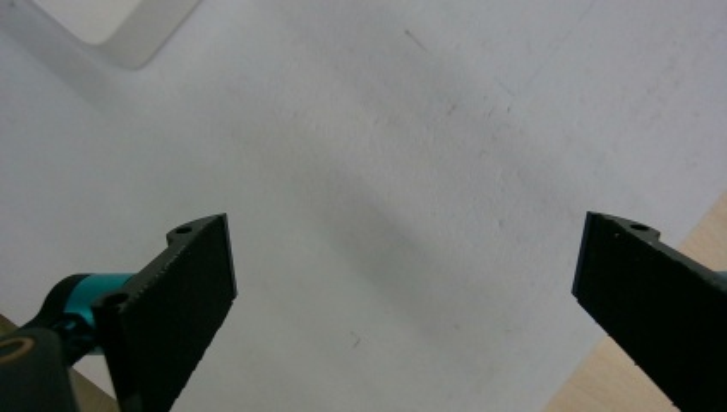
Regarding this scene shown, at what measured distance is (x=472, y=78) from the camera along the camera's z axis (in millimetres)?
191

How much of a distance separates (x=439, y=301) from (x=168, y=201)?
0.477 ft

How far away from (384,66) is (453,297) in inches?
4.87

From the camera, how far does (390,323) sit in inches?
7.55

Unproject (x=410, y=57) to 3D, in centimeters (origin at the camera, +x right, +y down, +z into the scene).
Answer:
(2.4, -7.5, 18.9)

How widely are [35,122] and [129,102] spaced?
0.149 feet

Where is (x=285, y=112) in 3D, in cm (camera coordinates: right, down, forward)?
(-3.9, -4.6, 18.6)

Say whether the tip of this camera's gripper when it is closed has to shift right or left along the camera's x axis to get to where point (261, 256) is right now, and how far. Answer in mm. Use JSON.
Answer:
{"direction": "left", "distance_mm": 60}

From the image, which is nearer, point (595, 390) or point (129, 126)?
point (129, 126)

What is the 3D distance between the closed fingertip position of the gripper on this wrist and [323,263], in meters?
0.085

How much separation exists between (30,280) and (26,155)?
0.061 metres

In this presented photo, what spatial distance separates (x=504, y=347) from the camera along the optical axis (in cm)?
19.5

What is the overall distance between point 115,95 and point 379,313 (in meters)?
0.170

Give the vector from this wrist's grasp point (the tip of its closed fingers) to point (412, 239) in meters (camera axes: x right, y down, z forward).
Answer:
(0.016, 0.011, 0.079)

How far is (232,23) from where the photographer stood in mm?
183

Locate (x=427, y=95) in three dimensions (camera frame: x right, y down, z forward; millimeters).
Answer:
(33, -56, 190)

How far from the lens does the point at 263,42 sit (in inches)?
7.25

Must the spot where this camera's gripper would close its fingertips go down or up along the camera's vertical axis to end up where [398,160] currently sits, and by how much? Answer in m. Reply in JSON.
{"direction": "up", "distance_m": 0.029}

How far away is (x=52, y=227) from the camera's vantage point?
0.593ft

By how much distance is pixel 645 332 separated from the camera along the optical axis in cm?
7.5

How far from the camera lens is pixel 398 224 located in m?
0.191

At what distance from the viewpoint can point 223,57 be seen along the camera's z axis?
0.183 meters

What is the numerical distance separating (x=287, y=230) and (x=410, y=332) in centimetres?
8.2
